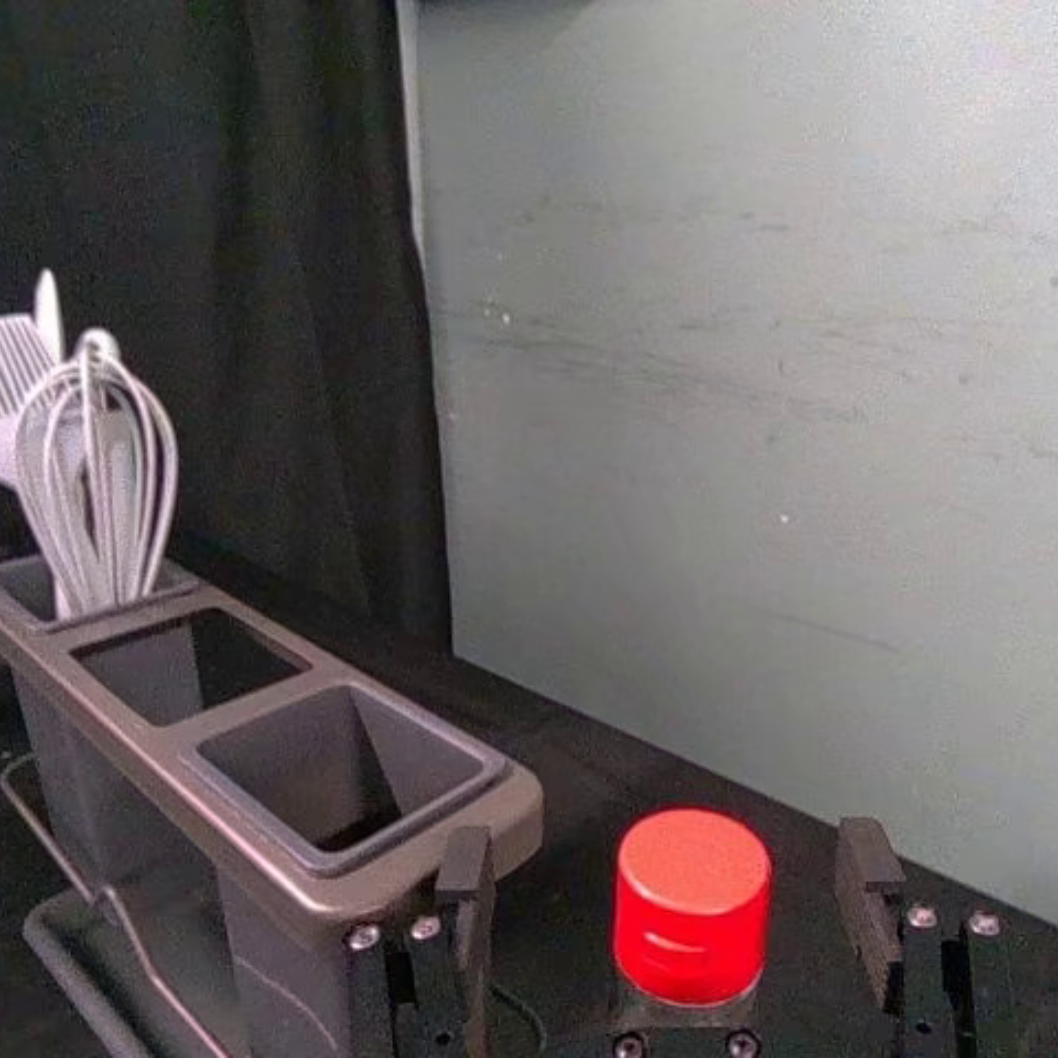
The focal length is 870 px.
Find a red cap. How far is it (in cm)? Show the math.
Pixel: (693, 882)
Edges: (693, 807), (693, 1008)
Apparent size = 1008 - 807 = 201 px
Real size ~ 3.6 cm
Depth = focal length * real size / apparent size = 870 * 3.6 / 201 = 15.6 cm
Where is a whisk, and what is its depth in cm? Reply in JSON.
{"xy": [111, 497], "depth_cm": 28.0}
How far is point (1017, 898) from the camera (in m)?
0.703
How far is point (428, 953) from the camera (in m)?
0.128
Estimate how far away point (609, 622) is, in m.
0.897
